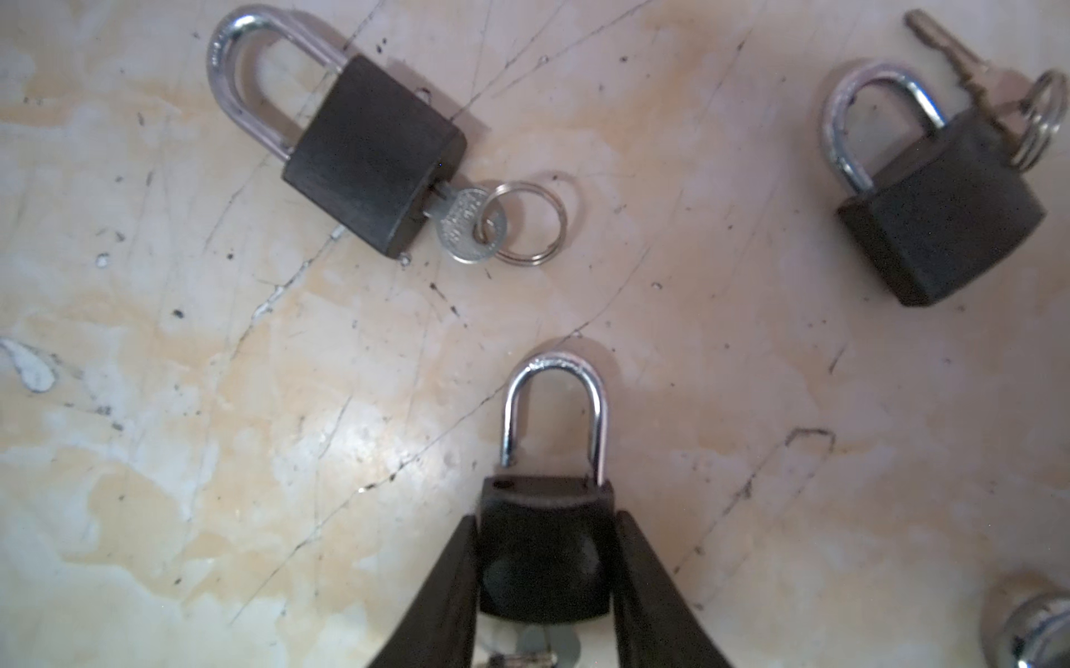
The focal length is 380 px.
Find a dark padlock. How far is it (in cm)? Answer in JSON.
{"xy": [377, 147], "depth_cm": 8.0}
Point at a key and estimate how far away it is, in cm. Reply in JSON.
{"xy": [451, 207], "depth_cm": 8.7}
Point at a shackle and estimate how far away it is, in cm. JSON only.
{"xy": [562, 360], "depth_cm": 9.5}
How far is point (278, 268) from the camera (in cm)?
9.5
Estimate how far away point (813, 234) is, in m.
0.093
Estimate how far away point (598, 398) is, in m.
0.096
